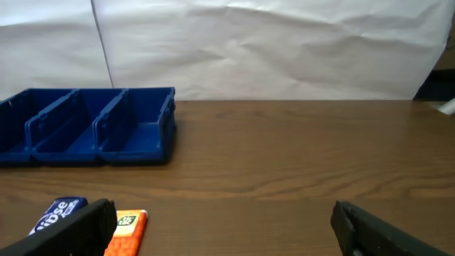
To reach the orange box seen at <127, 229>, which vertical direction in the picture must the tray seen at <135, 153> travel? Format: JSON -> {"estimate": "down"}
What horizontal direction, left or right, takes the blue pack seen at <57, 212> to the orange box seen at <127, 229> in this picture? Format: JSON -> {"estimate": "right"}
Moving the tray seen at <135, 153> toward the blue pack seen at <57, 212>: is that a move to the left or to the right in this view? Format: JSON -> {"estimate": "left"}
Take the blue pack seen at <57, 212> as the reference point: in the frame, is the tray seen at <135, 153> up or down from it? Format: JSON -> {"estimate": "up"}
